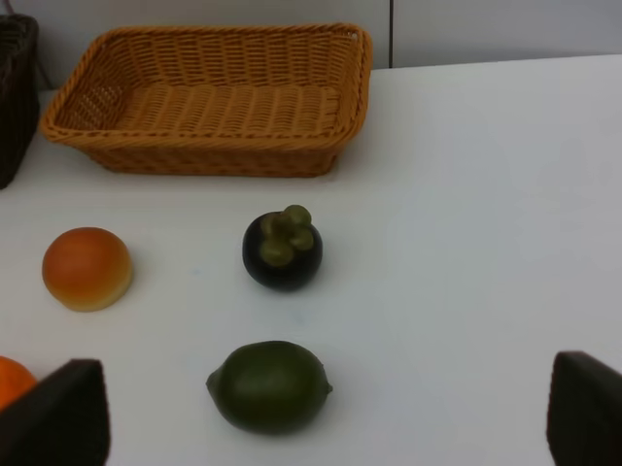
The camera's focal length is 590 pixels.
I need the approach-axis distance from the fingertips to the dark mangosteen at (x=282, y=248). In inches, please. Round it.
~12 in

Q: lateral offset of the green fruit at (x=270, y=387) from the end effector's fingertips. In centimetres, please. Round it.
2 cm to the left

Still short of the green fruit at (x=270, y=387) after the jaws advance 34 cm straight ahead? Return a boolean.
False

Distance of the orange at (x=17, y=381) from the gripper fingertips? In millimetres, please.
~330 mm

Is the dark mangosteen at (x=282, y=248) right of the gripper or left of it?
Left

